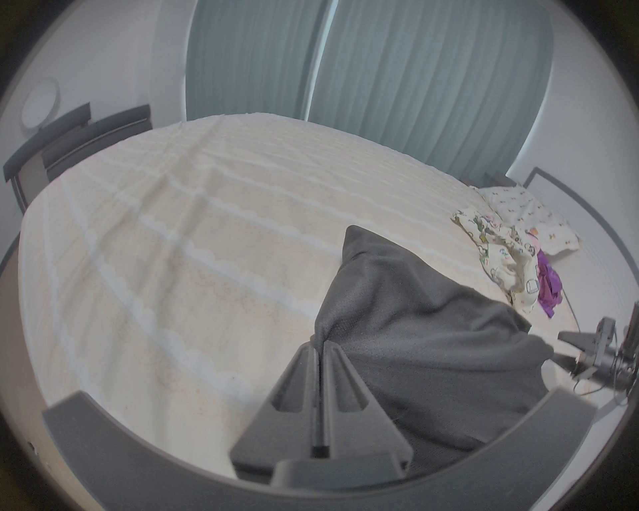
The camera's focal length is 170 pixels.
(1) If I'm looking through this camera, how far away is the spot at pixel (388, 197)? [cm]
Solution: 33.1
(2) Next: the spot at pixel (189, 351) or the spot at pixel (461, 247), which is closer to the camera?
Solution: spot at pixel (189, 351)
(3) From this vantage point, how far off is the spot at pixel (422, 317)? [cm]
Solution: 15.2
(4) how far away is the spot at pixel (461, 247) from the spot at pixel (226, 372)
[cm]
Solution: 39.5
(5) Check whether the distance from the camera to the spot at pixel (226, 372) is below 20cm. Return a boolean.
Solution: True
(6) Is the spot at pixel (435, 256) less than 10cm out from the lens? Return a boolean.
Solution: False
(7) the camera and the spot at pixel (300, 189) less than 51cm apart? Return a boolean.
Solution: True
